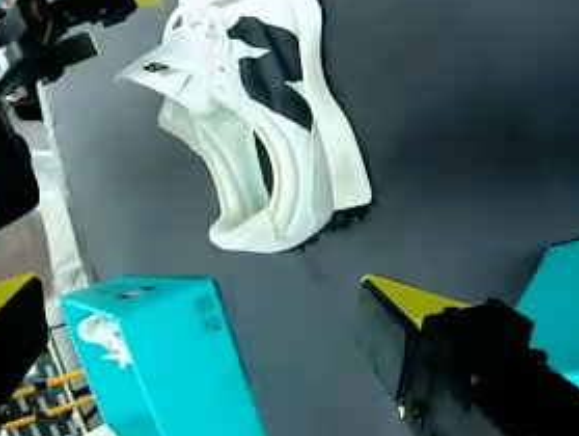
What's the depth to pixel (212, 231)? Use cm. ~32.1 centimetres
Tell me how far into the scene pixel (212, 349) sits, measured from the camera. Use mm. ~551 millimetres
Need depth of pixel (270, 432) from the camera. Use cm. ~57.3 centimetres
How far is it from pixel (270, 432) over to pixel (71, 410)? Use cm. ~255.6 centimetres
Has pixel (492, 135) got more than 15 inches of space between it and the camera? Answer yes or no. no
